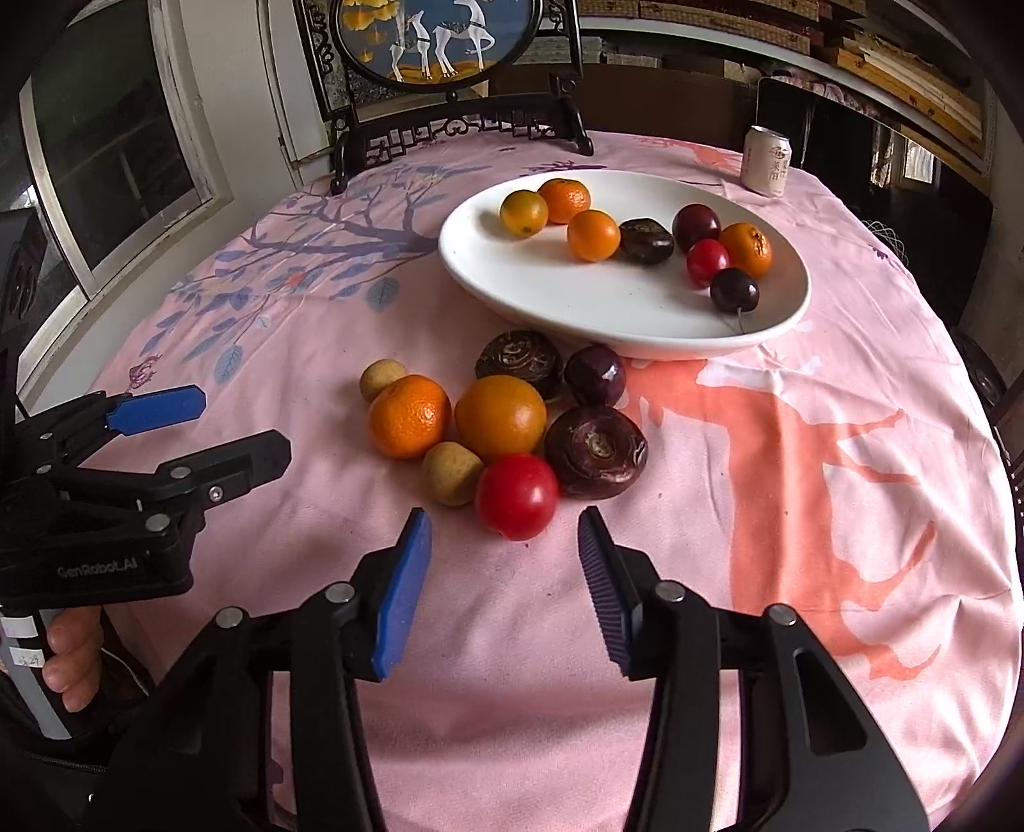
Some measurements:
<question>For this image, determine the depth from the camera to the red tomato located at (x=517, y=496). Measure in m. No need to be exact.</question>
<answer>0.13 metres</answer>
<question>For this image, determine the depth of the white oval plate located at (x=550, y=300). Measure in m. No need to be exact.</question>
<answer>0.23 metres</answer>
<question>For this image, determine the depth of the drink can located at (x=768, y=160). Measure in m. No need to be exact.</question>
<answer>0.33 metres</answer>
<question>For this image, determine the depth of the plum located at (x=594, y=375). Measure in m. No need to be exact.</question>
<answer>0.16 metres</answer>
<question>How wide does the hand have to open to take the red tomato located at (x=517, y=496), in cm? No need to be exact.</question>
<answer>3 centimetres</answer>
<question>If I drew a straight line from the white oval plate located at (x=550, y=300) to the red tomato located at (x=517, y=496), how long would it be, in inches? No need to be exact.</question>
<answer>5 inches</answer>
